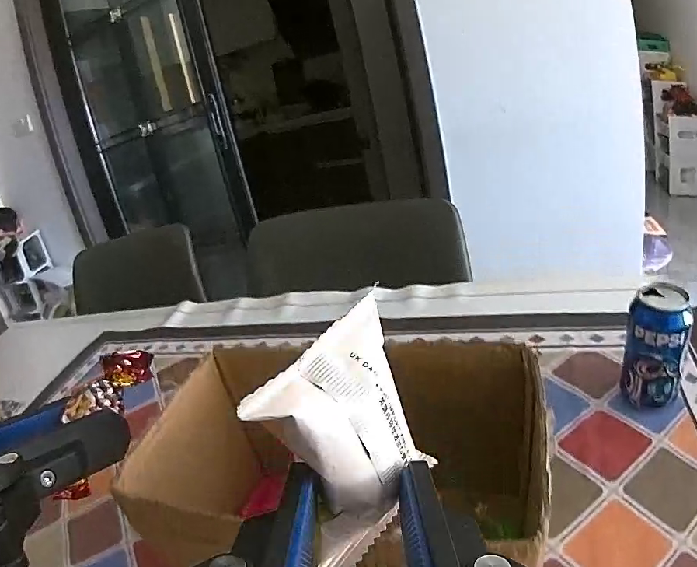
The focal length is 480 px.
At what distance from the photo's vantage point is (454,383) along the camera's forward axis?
0.30 m

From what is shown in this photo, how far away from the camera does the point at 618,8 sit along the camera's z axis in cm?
99.5

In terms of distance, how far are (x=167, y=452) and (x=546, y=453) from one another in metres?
0.23

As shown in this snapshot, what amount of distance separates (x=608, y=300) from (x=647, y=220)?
1.70m

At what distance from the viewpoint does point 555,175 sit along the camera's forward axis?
1274 millimetres

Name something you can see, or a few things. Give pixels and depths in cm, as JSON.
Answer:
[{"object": "white snack packet", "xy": [342, 417], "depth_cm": 10.2}, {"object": "blue cola can", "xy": [656, 348], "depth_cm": 34.8}]

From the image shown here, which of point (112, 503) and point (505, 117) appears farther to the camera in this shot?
point (505, 117)

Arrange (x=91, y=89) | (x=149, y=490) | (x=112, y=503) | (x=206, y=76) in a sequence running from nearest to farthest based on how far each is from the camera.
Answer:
(x=149, y=490)
(x=112, y=503)
(x=206, y=76)
(x=91, y=89)

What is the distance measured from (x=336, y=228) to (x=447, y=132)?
703 mm

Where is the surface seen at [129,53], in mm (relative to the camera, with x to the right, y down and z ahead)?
(-841, -920, 1575)

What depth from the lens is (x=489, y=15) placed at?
3.667 ft

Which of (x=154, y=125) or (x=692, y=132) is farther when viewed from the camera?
(x=692, y=132)

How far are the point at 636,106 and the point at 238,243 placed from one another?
4.828 ft

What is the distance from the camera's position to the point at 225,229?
1.82m

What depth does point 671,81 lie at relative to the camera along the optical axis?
2737mm

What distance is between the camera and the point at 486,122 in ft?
4.14

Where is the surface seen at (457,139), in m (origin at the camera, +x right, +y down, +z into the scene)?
(0.306, -0.417, 1.307)

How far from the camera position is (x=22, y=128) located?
1.71 meters
